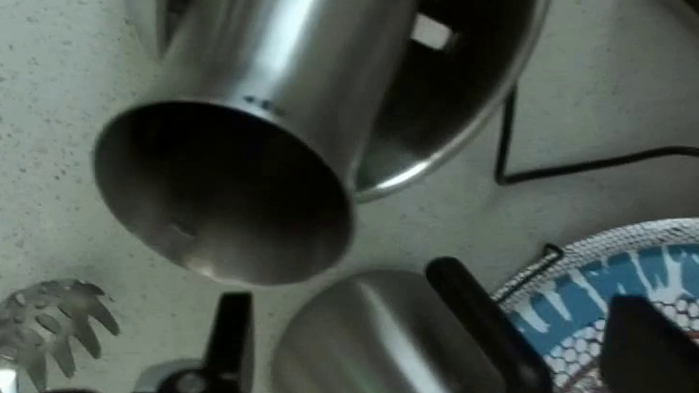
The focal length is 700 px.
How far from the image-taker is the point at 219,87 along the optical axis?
19.8cm

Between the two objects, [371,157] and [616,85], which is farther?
[616,85]

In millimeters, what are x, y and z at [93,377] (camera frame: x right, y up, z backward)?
(-164, -116, -428)

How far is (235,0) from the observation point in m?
0.225

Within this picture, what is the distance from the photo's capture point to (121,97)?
35.3 centimetres

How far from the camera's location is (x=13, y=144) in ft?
1.104

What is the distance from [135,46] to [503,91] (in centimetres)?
17.8

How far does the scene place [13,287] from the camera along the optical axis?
37.2 cm

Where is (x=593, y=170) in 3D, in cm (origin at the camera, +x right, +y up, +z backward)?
(18.3, 1.9, -54.6)

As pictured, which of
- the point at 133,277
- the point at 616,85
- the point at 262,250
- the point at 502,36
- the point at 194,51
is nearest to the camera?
the point at 194,51

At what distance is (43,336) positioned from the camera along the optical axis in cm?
36.9

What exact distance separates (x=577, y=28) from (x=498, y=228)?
0.505 ft

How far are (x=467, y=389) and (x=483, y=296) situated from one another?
2.22 inches

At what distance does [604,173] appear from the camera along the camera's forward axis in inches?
22.12

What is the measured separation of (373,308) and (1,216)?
23.5 cm

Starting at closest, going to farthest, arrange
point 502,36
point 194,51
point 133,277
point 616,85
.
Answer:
1. point 194,51
2. point 502,36
3. point 133,277
4. point 616,85

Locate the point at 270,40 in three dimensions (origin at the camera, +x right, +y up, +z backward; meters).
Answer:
(-0.024, 0.047, -0.213)

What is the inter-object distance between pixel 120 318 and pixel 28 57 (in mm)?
169

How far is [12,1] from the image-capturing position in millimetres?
308

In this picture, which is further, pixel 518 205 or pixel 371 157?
pixel 518 205

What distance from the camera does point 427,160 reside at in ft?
1.036

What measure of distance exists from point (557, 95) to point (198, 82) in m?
0.347

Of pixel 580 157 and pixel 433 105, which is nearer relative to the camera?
pixel 433 105
